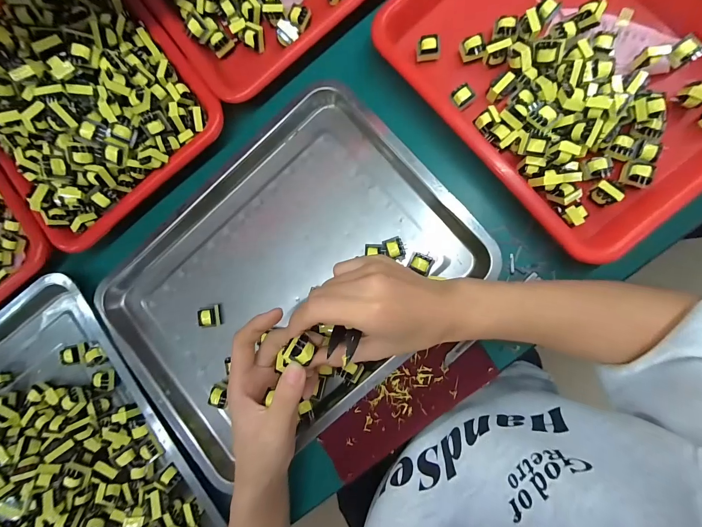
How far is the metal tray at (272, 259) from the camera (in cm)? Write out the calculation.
Edges: (158, 410), (423, 165)
Physical size ≈ 40.6 cm
Size in the image = sqrt((423 - 158)^2 + (410 - 165)^2) = 361 px
Focal length ≈ 310 px
Distance = focal length * physical size / size in the image = 310 * 40.6 / 361 = 34.9 cm
